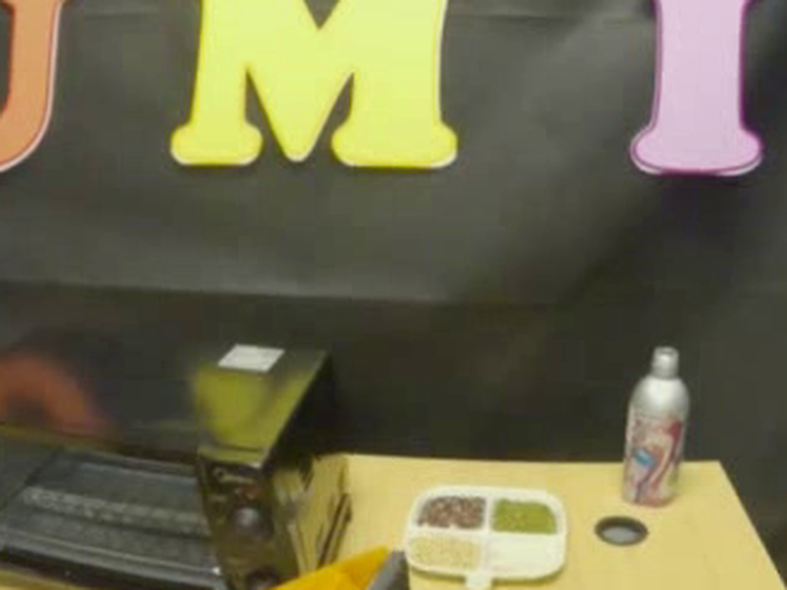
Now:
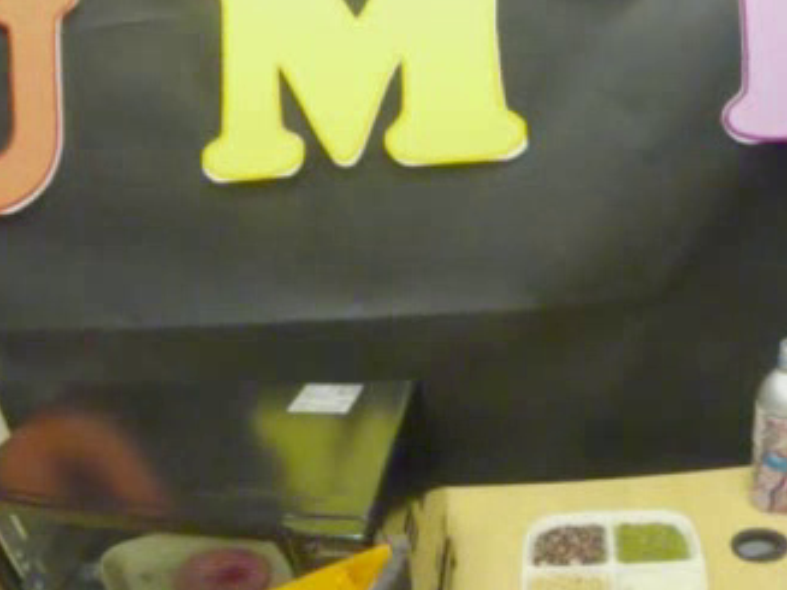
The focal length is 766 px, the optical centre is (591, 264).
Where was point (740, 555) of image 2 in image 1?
[601, 536]
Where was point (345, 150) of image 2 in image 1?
[296, 146]
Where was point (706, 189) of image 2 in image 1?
[612, 210]
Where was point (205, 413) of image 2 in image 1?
[146, 362]
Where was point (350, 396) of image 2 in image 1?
[271, 357]
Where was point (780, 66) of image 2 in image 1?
[689, 106]
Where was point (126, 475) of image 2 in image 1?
[69, 409]
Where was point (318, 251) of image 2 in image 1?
[264, 233]
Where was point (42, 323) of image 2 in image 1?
[10, 274]
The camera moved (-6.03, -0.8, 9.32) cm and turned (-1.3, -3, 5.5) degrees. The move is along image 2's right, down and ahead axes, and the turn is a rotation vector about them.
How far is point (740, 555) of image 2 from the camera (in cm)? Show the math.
Match in image 1: (601, 536)
Lens distortion: too large to triangulate
Depth ≈ 64.1 cm
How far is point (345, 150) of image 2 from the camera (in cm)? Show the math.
Match in image 1: (296, 146)
Lens distortion: too large to triangulate
Depth ≈ 77.2 cm
